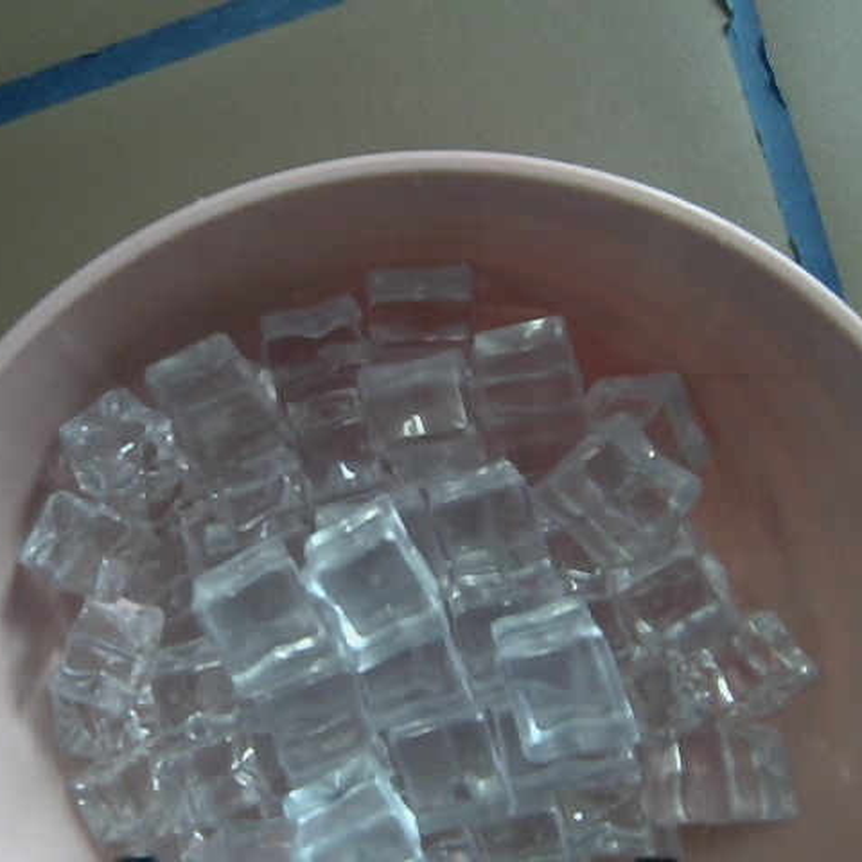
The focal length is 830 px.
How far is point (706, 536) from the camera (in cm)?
19.0
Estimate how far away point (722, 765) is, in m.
0.188
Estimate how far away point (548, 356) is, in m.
0.182
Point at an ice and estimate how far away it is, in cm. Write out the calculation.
Pixel: (566, 699)
Opposite edges: (540, 608), (583, 753)
Size in pixels = sqrt((583 - 540)^2 + (753 - 608)^2) = 151 px
Actual size ≈ 3.1 cm
Depth = focal length * actual size / size in pixels = 830 * 3.1 / 151 = 17.0 cm
